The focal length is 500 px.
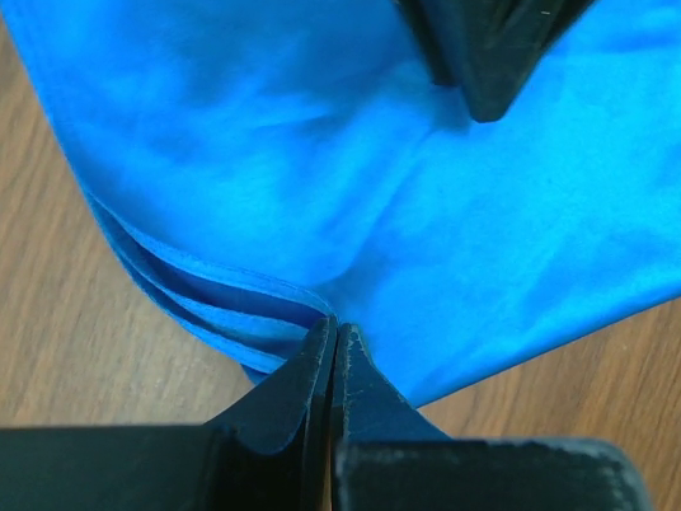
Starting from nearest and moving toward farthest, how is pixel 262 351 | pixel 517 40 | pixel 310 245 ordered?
pixel 517 40
pixel 262 351
pixel 310 245

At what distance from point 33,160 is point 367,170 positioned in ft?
0.401

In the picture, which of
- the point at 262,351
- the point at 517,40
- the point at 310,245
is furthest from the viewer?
the point at 310,245

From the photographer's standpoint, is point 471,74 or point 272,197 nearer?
point 471,74

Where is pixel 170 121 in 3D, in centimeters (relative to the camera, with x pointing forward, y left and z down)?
(18.4, 6.2, -4.9)

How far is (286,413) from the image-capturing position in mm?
81

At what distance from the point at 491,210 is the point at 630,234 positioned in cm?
6.1

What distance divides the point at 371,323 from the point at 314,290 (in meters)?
0.026

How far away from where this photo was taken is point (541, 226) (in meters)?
0.196

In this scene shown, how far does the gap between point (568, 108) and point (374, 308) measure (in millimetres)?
111

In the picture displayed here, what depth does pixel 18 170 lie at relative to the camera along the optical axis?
0.184 m

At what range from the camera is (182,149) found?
0.608 feet

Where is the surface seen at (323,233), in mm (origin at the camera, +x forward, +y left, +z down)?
(191, 6, -8)

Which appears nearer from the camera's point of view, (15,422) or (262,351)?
(262,351)

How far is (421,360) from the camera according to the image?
19.7cm

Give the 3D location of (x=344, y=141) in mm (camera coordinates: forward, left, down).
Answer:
(189, -2, -43)

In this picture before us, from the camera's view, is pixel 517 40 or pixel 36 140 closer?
pixel 517 40

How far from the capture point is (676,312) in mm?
206

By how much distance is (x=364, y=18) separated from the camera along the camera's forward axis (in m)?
0.186

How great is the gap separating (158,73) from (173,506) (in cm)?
18.1

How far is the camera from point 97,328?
190 millimetres

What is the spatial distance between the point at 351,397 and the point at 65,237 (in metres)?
0.146

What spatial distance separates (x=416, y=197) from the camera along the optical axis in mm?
193
